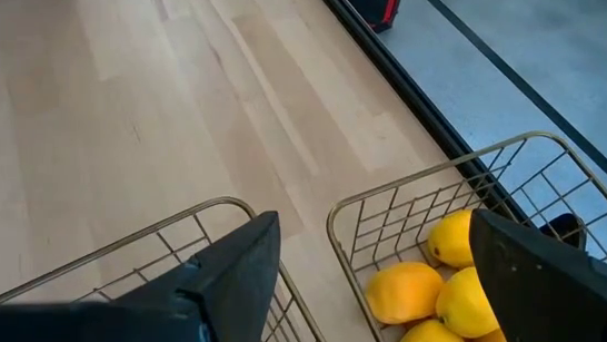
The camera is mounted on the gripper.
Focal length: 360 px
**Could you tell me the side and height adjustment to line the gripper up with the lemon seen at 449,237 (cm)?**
9.5 to the right; 12.3 down

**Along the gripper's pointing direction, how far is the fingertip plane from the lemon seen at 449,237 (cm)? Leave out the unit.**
19.5

